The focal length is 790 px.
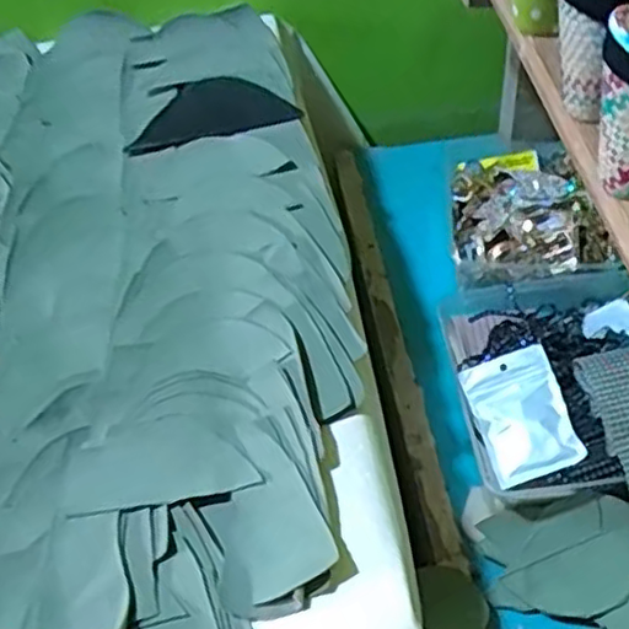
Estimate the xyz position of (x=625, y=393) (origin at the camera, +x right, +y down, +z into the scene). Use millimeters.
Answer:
(230, 58, 557)

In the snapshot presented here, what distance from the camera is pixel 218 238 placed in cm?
62.0

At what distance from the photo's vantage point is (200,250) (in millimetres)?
617

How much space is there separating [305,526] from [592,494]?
8.96 inches

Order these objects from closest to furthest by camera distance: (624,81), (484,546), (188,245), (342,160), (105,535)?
(624,81) → (105,535) → (484,546) → (188,245) → (342,160)

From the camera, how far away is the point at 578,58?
18.67 inches

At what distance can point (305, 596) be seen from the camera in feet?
1.40

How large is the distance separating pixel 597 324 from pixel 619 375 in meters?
0.11

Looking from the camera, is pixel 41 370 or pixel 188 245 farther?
pixel 188 245

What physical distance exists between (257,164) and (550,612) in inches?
16.44

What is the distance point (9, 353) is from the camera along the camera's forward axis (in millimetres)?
584

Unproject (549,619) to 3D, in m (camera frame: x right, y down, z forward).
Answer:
(0.168, 0.219, 0.528)

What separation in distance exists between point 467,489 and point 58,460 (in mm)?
296

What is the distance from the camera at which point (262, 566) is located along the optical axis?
439 mm

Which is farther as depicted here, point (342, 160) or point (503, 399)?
point (342, 160)

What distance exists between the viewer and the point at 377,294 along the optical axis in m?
0.77

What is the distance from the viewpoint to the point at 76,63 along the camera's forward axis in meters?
0.81

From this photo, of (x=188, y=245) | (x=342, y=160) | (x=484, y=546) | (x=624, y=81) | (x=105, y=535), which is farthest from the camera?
(x=342, y=160)

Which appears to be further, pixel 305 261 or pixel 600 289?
pixel 600 289

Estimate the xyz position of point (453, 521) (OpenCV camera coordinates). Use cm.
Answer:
(10.8, 16.1, 59.3)

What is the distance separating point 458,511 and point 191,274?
0.27 metres

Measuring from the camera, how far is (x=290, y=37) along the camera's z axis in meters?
0.85

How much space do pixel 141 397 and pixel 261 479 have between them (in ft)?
0.34
